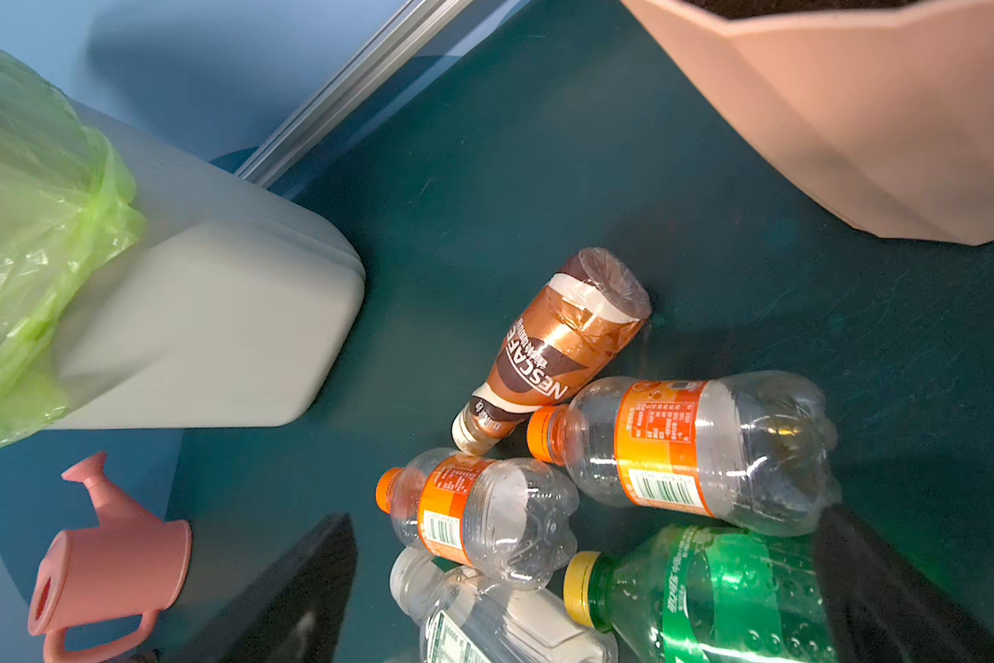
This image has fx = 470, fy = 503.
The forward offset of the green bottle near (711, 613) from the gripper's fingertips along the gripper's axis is 4.3 centimetres.
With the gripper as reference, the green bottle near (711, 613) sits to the right.
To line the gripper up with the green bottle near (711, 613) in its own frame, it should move 5.8 centimetres to the right and 10.3 centimetres down.
